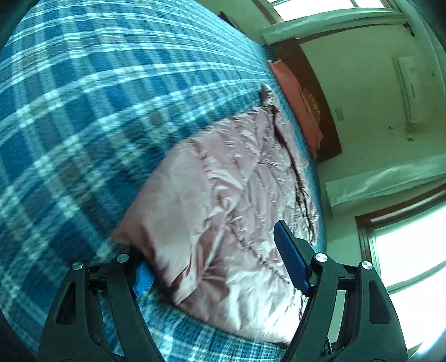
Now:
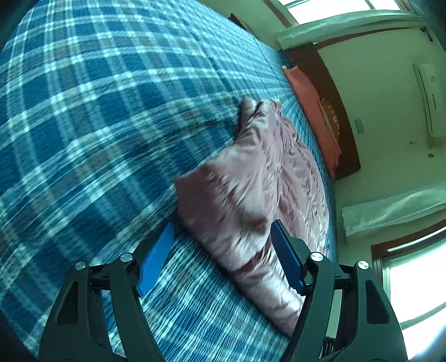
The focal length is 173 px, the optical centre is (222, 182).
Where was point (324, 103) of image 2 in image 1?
[305, 92]
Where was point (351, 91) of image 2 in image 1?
[334, 81]
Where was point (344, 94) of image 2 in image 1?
[327, 84]
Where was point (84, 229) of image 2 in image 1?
on the gripper
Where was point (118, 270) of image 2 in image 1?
on the gripper
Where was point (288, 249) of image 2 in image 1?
on the gripper
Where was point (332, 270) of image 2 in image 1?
on the gripper
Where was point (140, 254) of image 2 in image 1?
on the gripper
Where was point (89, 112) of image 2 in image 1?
moved
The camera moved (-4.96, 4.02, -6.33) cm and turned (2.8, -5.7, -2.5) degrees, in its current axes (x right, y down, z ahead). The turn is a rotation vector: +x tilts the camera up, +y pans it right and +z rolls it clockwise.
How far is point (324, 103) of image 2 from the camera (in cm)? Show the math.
Same point in image 1: (305, 92)
Lens distortion: too large to triangulate
Depth by eye ~ 130.5 cm
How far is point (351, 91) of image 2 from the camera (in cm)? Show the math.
Same point in image 1: (334, 81)
Lens distortion: too large to triangulate
Depth by eye ~ 134.7 cm
